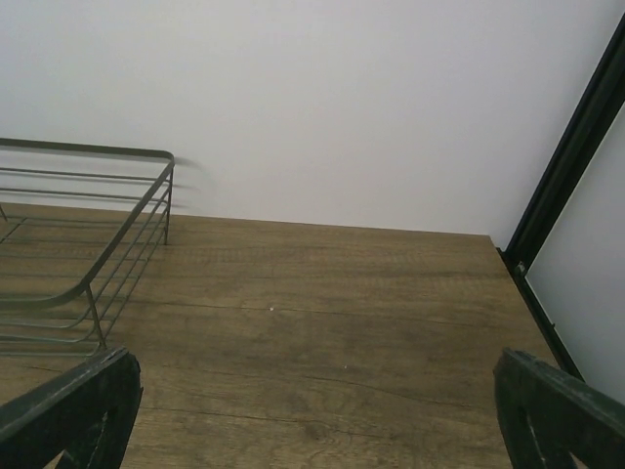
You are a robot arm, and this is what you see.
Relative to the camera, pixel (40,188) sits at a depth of 53.7 centimetres.
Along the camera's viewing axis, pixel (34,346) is 36.9 centimetres out.
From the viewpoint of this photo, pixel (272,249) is 50.6 centimetres away.
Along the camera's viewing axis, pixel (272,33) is 40.4 centimetres out.
